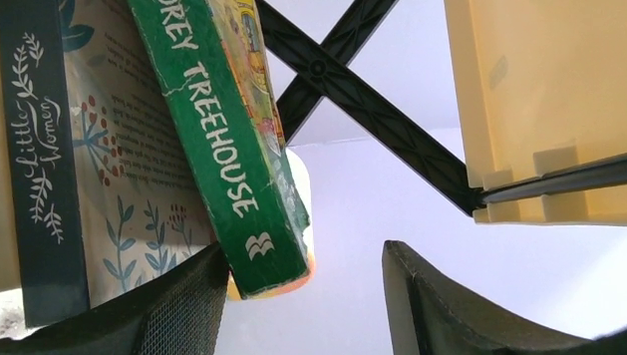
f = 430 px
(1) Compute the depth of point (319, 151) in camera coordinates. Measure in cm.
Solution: Approx. 93.8 cm
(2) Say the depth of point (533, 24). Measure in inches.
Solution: Approx. 8.3 in
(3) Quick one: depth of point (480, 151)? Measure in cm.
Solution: Approx. 29.5 cm
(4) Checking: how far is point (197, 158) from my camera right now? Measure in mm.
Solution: Approx. 130 mm
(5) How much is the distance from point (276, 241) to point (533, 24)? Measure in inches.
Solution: Approx. 6.8 in
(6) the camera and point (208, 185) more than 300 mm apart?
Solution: No
